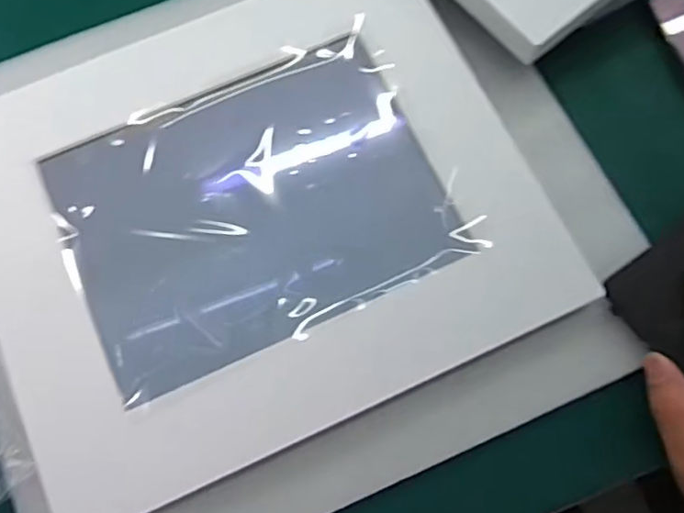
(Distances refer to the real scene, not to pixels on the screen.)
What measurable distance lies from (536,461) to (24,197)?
1.038 ft

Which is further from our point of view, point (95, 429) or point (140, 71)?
point (140, 71)

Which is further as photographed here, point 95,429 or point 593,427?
point 593,427

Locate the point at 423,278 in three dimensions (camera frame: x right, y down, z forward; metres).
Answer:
(0.043, 0.012, 0.342)

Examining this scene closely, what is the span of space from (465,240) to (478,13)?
0.461 feet

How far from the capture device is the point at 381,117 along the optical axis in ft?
1.216

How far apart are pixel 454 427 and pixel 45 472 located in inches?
8.26

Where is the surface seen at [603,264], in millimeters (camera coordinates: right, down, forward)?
(142, 5, 356)

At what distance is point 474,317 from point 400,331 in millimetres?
41

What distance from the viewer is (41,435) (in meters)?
0.311

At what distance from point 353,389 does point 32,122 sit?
23.8cm

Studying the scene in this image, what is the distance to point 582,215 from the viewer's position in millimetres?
372

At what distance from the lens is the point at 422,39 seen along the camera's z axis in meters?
0.377

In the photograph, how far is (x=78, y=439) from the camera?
31.2 cm

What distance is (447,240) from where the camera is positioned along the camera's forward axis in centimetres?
35.0

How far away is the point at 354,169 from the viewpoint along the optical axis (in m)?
0.363

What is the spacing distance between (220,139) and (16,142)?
0.117m

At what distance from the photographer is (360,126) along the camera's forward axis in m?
0.370

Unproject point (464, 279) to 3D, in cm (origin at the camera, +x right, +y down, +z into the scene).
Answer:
(6.5, 1.2, 34.7)

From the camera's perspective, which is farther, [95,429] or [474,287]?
[474,287]

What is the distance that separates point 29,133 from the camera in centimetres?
35.3
